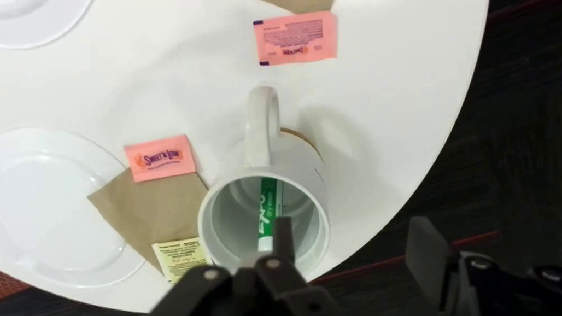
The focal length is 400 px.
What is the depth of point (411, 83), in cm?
32.4
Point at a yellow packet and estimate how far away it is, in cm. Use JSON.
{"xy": [179, 253], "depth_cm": 41.5}
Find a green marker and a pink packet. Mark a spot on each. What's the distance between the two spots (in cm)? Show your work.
Green marker: pixel (274, 204), depth: about 30.1 cm
Pink packet: pixel (296, 39), depth: about 31.1 cm
Offset in the image plane: about 12.9 cm
Depth offset = 31.1 - 30.1 = 1.0 cm
Straight-line distance = sqrt(offset in the image plane^2 + depth offset^2) = sqrt(12.9^2 + 1.0^2) = 12.9 cm
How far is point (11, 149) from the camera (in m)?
0.377
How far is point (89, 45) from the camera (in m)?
0.326
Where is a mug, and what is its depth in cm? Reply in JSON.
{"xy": [274, 154], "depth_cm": 26.9}
